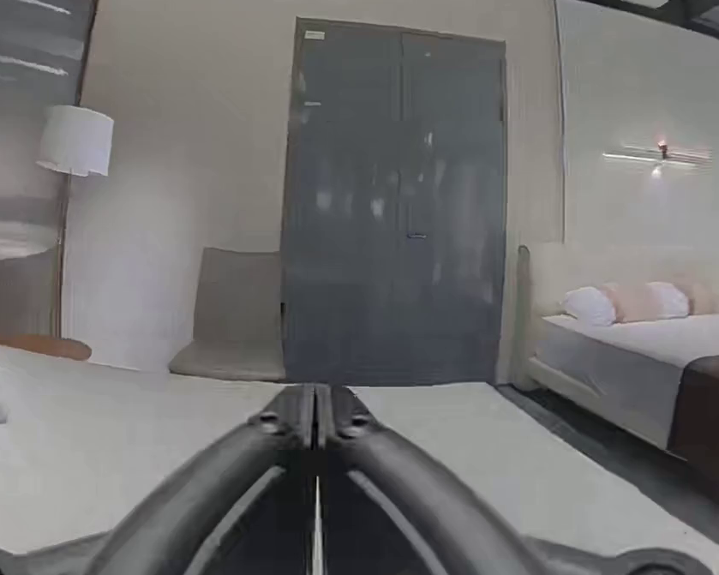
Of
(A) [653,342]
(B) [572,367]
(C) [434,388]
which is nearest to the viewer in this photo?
(C) [434,388]

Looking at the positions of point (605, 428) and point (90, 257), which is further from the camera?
point (90, 257)

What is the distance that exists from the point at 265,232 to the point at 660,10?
3719 mm

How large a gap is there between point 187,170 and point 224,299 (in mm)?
1094

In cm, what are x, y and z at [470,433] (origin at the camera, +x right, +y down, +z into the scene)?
(25.3, 34.2, 109.6)

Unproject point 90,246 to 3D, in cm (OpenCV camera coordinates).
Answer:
(-164.7, -19.3, 270.0)

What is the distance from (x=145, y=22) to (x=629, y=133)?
3.540 metres

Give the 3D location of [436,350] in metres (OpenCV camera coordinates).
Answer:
(0.494, 0.416, 3.133)

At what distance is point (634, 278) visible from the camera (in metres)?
3.007

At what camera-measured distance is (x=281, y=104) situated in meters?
2.813

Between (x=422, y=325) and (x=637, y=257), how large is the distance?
1569 millimetres

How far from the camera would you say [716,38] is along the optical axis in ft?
10.686

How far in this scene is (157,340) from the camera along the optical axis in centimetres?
281.4

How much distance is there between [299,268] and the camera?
115.59 inches

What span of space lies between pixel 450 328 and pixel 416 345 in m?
0.246

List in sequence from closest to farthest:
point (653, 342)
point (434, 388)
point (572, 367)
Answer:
point (434, 388) → point (653, 342) → point (572, 367)

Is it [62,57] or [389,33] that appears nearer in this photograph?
[62,57]

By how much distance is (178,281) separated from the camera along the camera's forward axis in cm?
281.4

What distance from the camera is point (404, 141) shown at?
295.4 cm

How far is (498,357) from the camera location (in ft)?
10.519

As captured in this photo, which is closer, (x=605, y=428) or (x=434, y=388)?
(x=434, y=388)

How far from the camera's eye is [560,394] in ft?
8.533

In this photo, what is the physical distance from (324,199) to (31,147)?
173.7 centimetres
